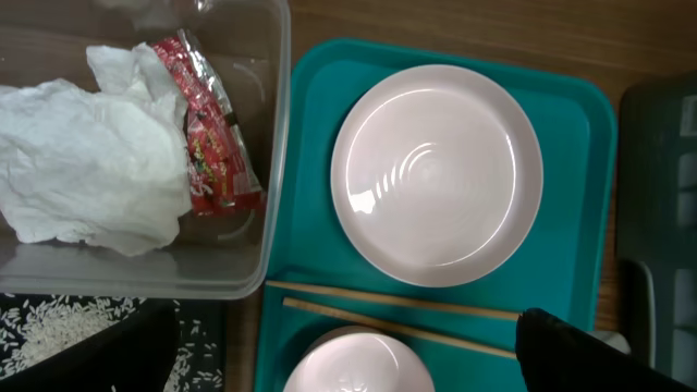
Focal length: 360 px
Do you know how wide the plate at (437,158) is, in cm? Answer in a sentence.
I'd estimate 19.0 centimeters.
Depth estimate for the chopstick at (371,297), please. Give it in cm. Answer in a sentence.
The depth is 31.1 centimeters.
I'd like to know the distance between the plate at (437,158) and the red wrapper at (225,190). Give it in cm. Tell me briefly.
Roughly 18.2 centimeters.
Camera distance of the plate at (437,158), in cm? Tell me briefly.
Estimated at 31.6 centimeters.
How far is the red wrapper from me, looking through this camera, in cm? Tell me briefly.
28.2 centimeters.
